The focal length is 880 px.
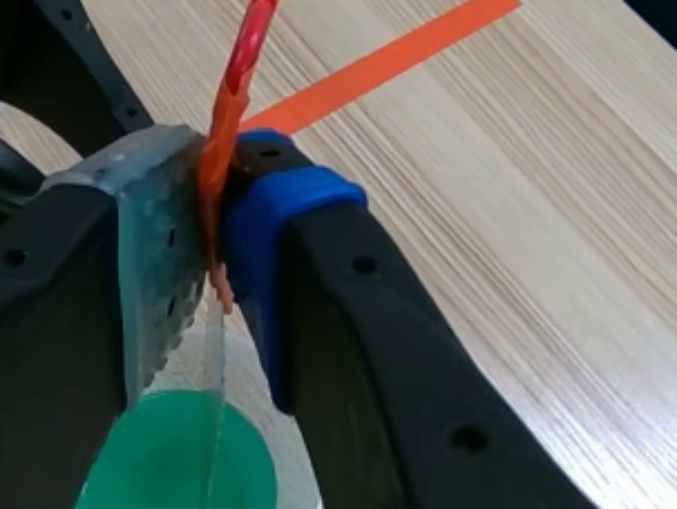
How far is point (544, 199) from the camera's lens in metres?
0.47

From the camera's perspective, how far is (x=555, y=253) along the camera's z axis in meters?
0.46

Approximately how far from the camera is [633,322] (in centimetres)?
45.6

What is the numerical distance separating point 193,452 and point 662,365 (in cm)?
23.6

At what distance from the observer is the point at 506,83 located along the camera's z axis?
503 mm

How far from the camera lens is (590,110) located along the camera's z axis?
508 mm

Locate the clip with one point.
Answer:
[242,65]

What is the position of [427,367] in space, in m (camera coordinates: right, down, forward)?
(0.007, 0.009, 0.075)

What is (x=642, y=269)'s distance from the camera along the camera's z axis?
471 millimetres

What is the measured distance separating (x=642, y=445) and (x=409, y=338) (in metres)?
0.39

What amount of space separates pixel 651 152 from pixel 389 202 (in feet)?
0.54

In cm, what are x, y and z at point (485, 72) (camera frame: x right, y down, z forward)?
(8.5, -10.6, 50.2)

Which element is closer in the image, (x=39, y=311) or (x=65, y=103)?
(x=39, y=311)

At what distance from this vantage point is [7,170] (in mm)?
218

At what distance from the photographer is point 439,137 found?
477 millimetres

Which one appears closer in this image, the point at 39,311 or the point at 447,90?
the point at 39,311

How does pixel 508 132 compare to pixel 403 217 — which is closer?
pixel 403 217
